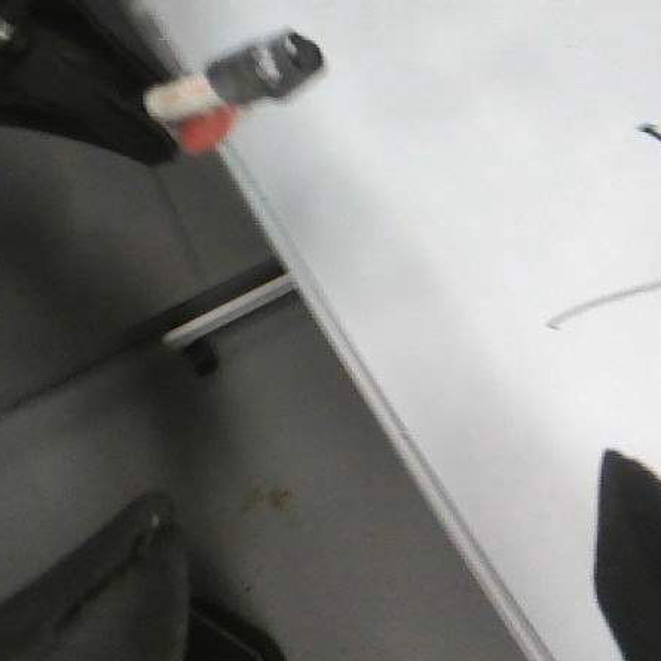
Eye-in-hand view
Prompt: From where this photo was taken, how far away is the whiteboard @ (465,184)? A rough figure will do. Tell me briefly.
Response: The depth of the whiteboard is 44 cm.

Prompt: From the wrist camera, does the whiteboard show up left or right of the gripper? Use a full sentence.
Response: The lateral correction needed for the whiteboard is to the right.

